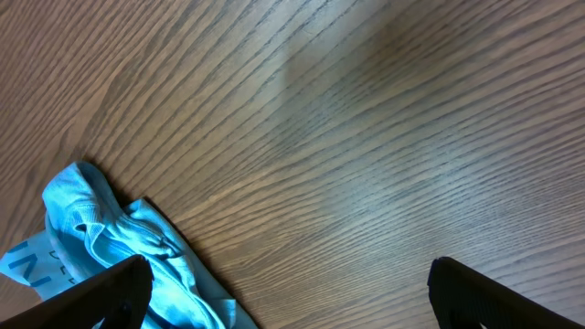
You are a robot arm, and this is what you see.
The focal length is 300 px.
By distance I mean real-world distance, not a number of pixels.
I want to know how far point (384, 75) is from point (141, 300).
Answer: about 171 millimetres
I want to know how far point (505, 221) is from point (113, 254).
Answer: about 329 millimetres
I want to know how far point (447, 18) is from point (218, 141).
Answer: about 171 millimetres
